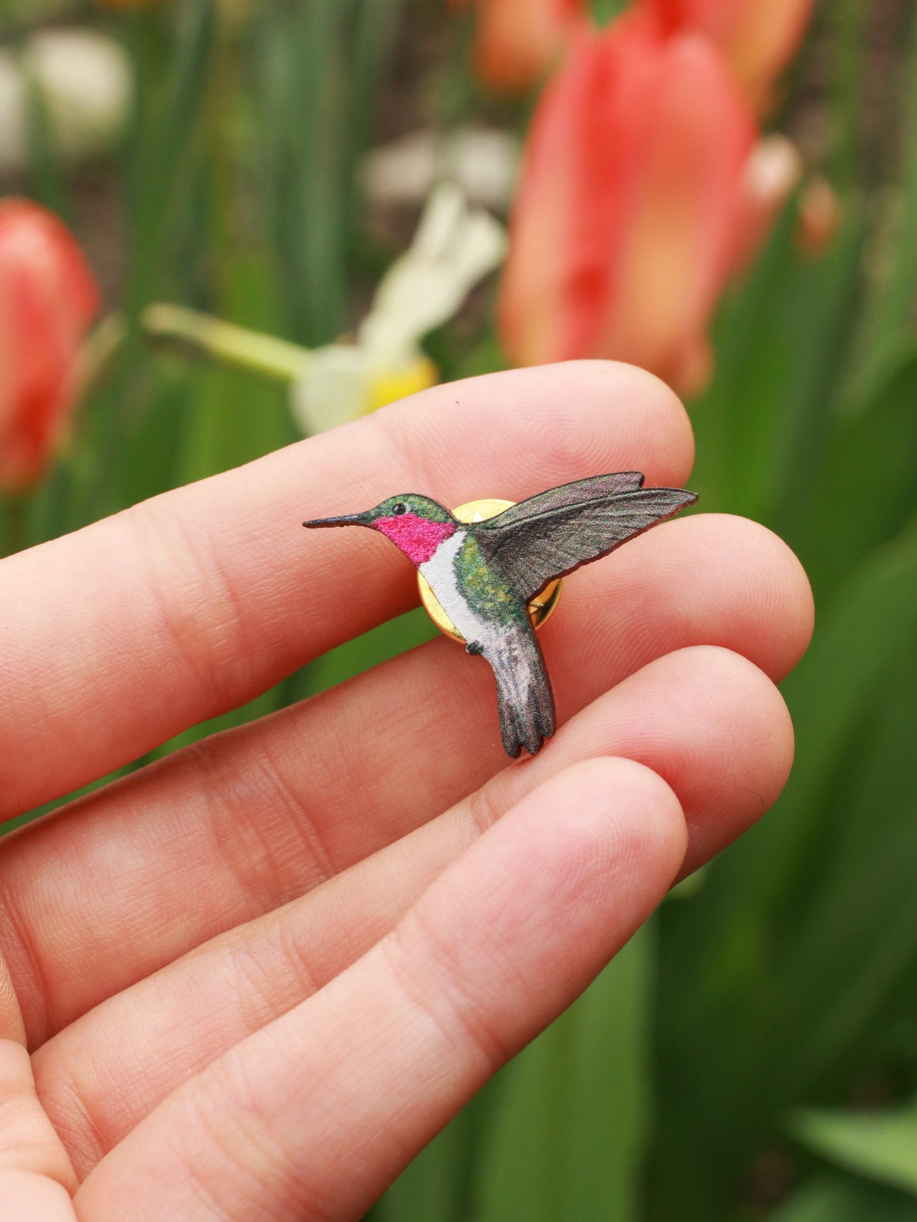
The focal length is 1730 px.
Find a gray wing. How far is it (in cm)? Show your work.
Pixel: (570, 529)
Opposite edges: (487, 556), (692, 493)
Size in pixels = √((692 - 487)² + (556 - 493)²) = 214 px
Actual size ≈ 2.0 cm
Distance from the camera = focal length · actual size / size in pixels = 1730 · 2.0 / 214 = 16.2 cm
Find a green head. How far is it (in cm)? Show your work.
Pixel: (402, 523)
Opposite edges: (303, 522), (455, 529)
Size in pixels = √((455 - 303)² + (529 - 522)²) = 152 px
Actual size ≈ 1.5 cm
Distance from the camera = focal length · actual size / size in pixels = 1730 · 1.5 / 152 = 17.1 cm
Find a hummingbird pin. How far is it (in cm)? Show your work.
Pixel: (516, 573)
Opposite edges: (450, 617), (681, 489)
Size in pixels = √((681 - 450)² + (617 - 489)²) = 264 px
Actual size ≈ 2.5 cm
Distance from the camera = focal length · actual size / size in pixels = 1730 · 2.5 / 264 = 16.4 cm
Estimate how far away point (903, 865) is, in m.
0.195
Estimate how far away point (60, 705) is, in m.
0.173
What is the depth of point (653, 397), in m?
0.175
